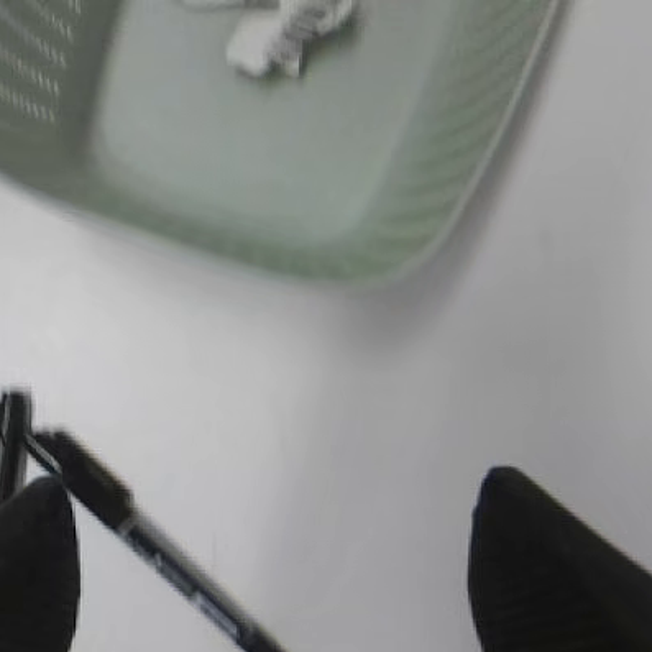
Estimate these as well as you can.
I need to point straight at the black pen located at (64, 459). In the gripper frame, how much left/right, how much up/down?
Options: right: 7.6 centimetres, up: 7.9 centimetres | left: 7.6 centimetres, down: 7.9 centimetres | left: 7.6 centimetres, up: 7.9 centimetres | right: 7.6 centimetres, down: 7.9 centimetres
left: 7.6 centimetres, down: 7.9 centimetres
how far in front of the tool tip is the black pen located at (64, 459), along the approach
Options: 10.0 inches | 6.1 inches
6.1 inches
